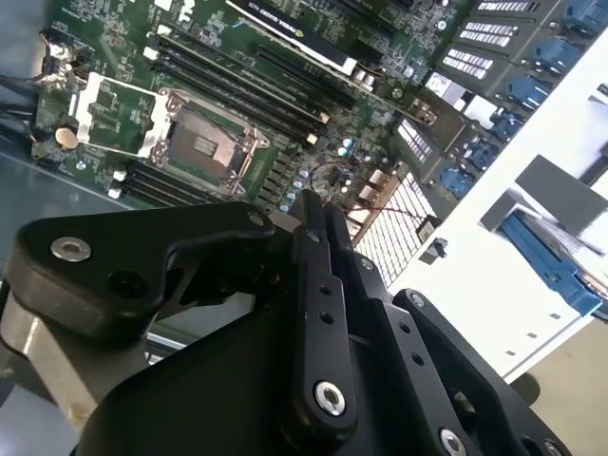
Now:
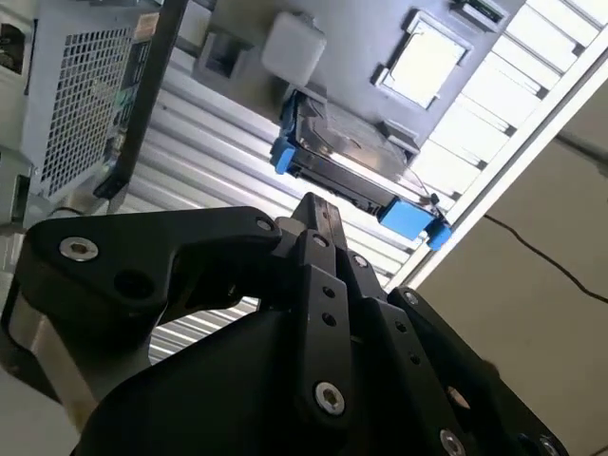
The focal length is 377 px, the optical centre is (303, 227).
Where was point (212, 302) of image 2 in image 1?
on the gripper
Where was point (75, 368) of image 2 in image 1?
on the gripper
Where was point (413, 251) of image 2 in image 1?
[562, 317]
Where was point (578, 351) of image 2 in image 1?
out of view
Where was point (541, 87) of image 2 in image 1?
out of view
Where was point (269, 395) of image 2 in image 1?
on the gripper
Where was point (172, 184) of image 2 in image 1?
hidden
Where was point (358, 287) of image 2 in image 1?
on the gripper
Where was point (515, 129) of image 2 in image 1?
out of view
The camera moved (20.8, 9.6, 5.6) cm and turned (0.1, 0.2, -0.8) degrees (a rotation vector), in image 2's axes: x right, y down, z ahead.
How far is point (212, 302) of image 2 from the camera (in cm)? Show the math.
In image 1: it moves with the camera, so can't triangulate
Estimated depth ~ 10.1 cm
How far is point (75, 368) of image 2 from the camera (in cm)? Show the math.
In image 1: it moves with the camera, so can't triangulate
Estimated depth ~ 6.2 cm
